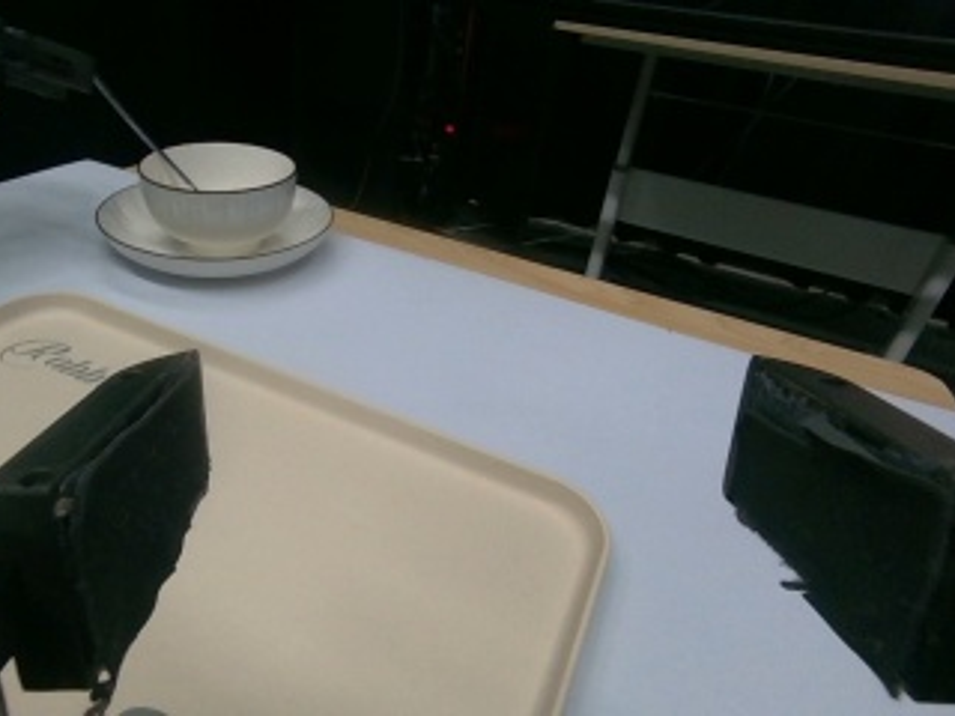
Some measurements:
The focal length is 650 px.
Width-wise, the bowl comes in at 10.4 cm.
